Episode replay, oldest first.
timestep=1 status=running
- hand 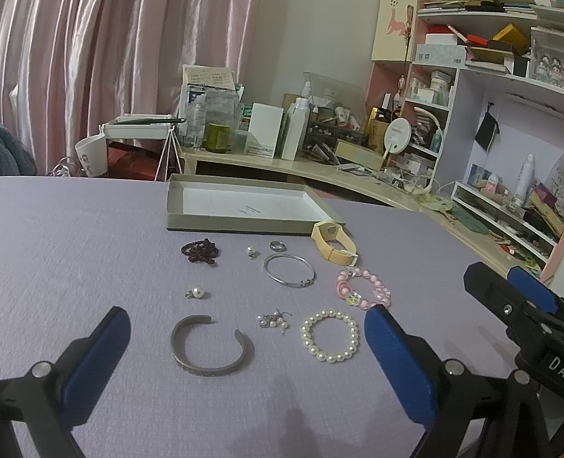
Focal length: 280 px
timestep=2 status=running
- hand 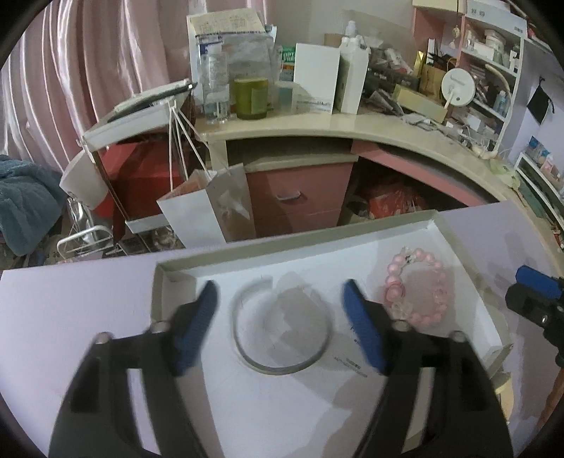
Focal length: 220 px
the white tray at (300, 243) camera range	18.4 centimeters.
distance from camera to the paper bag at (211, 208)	40.0 centimeters.
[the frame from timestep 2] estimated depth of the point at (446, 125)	57.4 centimeters.
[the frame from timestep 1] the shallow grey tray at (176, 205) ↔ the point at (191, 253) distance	15.6 centimeters.
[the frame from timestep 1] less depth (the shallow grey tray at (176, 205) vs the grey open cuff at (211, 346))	The grey open cuff.
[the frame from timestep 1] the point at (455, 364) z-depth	6.9 centimeters.
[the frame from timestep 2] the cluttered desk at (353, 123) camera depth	47.4 centimeters.
